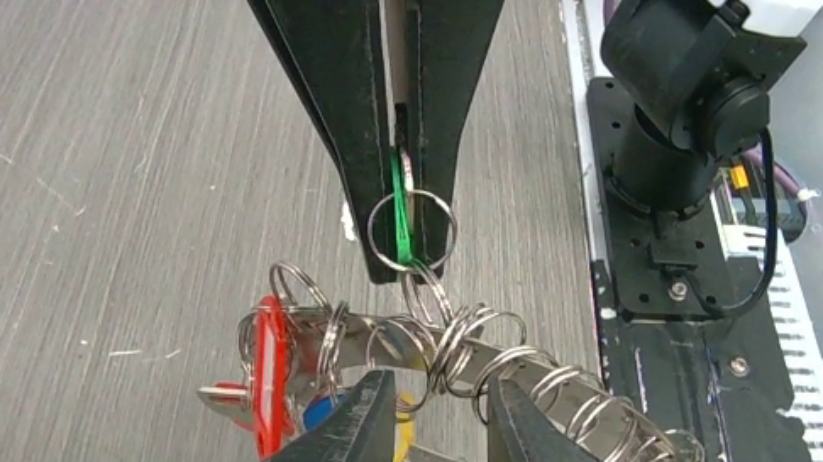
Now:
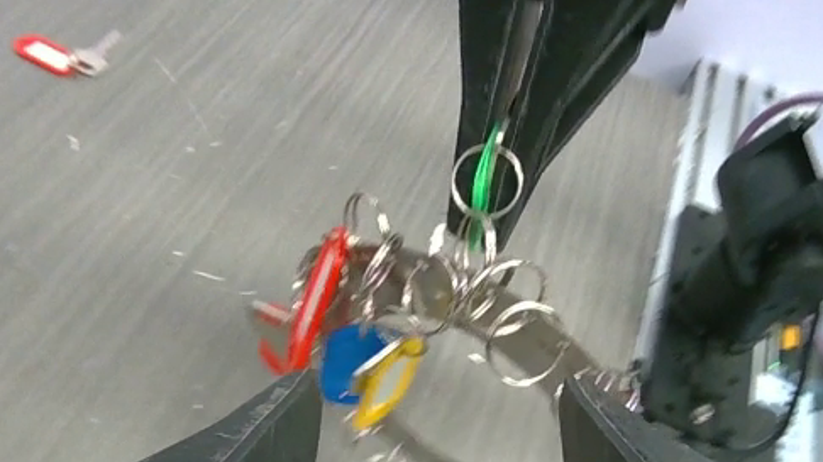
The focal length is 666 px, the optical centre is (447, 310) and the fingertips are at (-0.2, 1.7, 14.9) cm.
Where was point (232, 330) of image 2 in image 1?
[171, 401]
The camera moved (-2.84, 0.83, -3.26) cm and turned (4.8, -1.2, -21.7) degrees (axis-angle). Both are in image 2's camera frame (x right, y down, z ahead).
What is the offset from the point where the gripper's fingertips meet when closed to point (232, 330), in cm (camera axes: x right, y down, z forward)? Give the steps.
In image 1: (171, 401)
Lens distortion: small
Corrected for the turn = (171, 401) rotated by (-4.8, 1.2, 21.7) degrees = (160, 350)
Disparity in x = 160 − 232 = -72 px
Pixels from centre = 160 − 447 = -287 px
Depth = (focal length × move right − pixels from centre × move ahead) / disparity = (666 × (-2.84) − (-287) × (-3.26)) / (-72) = (-1891.44 − 935.62) / (-72) = -2827.06 / (-72) = 39.3 cm
Right of the camera = (x − centre x) × depth / focal length = (232 − 447) × 39.3 / 666 = -12.7 cm
Down from the camera = (y − centre y) × depth / focal length = (330 − 310) × 39.3 / 666 = 1.2 cm
From the fingertips = (right, down, depth) − fingertips = (-12.7, 1.2, 39.3) − (-0.2, 1.7, 14.9) = (-12.5, -0.5, 24.4) cm
Between the fingers? no
